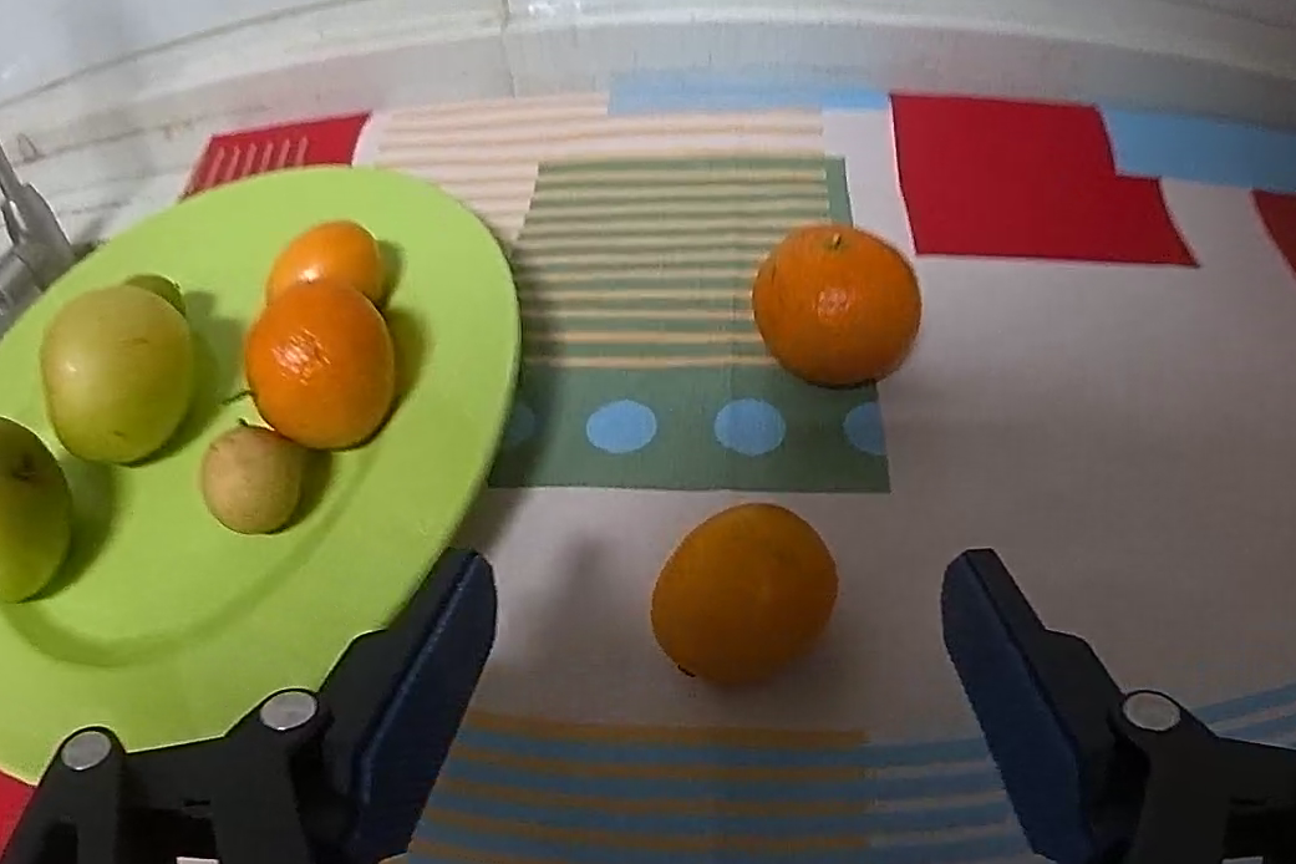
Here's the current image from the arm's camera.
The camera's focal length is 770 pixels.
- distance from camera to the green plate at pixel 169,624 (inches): 5
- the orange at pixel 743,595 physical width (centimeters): 3
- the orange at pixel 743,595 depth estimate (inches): 5
